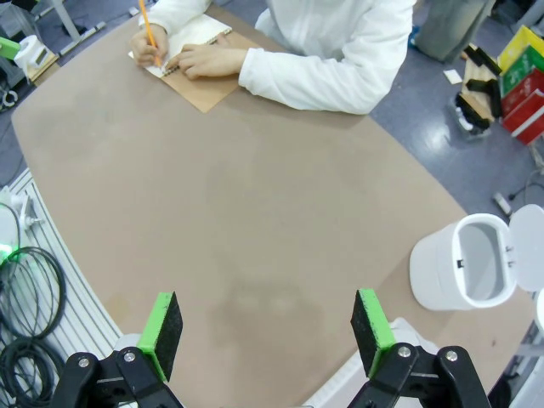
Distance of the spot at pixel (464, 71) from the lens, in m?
In this image, the depth of the spot at pixel (464, 71) is roughly 1.827 metres.

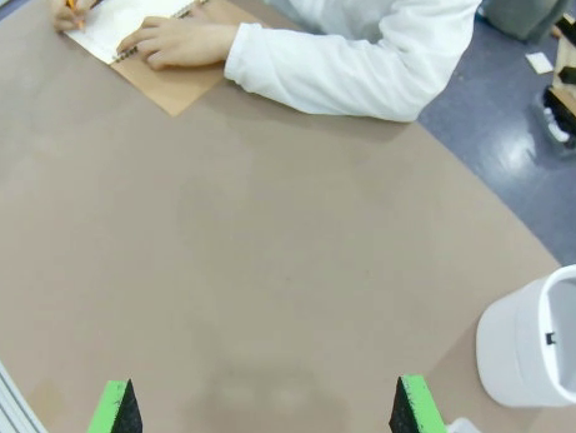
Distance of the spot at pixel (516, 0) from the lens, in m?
In this image, the depth of the spot at pixel (516, 0) is roughly 1.768 metres.

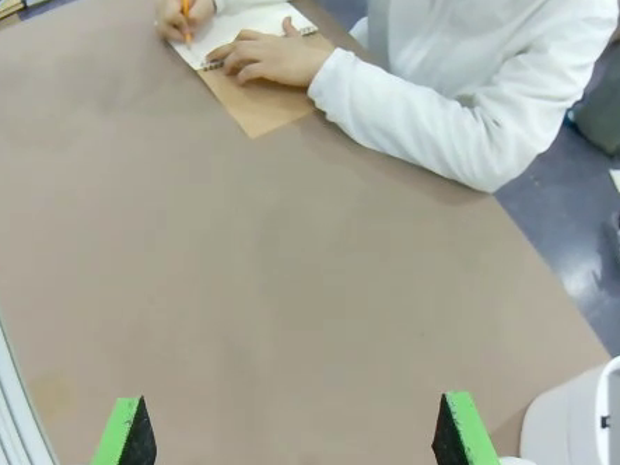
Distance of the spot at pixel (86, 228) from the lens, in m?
In this image, the depth of the spot at pixel (86, 228) is roughly 0.532 metres.

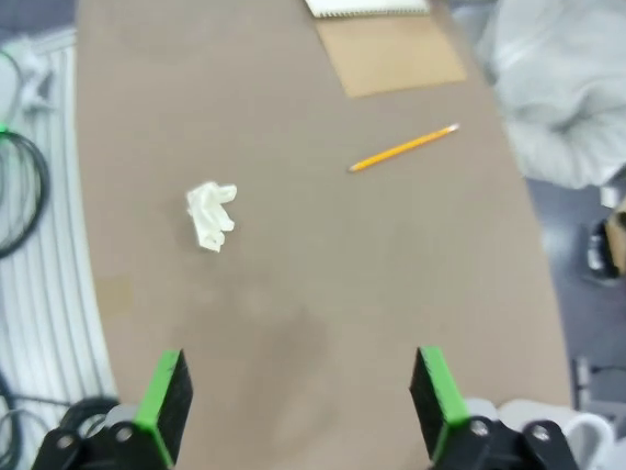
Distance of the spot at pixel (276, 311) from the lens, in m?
In this image, the depth of the spot at pixel (276, 311) is roughly 0.432 metres.

